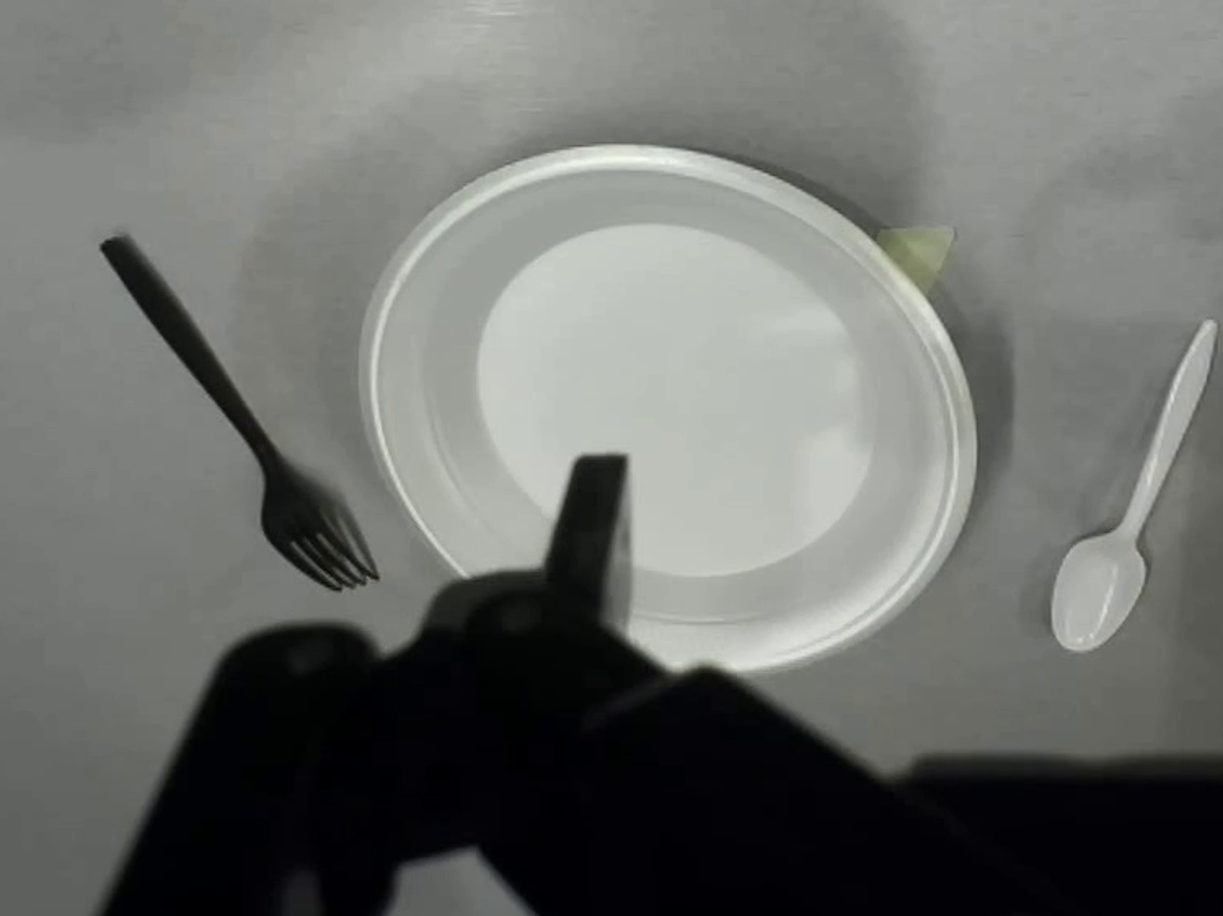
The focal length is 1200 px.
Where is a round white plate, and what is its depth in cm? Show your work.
Location: (669, 383)
Edges: (385, 273), (962, 524)
Apparent size = sqrt((962 - 385)^2 + (524 - 273)^2) = 629 px
True size ≈ 22.8 cm
Depth = focal length * true size / apparent size = 1200 * 22.8 / 629 = 43.5 cm
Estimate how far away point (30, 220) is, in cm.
46.4
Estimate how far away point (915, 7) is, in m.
0.370
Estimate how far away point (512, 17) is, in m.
0.395
